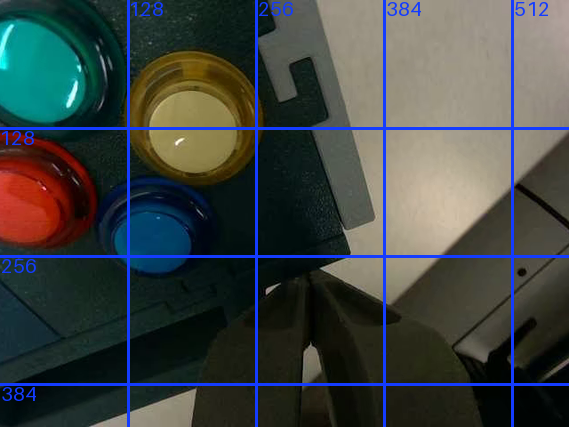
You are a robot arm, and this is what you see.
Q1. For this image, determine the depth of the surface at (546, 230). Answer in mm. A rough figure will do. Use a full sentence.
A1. From the lens, the surface at (546, 230) is about 394 mm away.

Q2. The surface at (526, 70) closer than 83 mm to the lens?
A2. no

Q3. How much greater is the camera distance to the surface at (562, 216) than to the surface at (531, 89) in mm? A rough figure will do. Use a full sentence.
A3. The front-to-back separation from the surface at (531, 89) back to the surface at (562, 216) is 174 mm.

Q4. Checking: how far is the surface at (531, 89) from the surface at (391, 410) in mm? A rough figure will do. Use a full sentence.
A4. The distance separating the surface at (531, 89) and the surface at (391, 410) is roughly 201 mm.

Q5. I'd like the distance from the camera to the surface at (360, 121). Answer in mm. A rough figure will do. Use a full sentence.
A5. From the lens, the surface at (360, 121) is about 197 mm away.

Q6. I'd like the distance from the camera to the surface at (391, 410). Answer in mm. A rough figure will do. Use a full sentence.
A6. The surface at (391, 410) appears at a camera distance of 69 mm.

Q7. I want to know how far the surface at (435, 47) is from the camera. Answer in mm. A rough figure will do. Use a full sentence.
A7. The z-distance from the camera to the surface at (435, 47) is 183 mm.

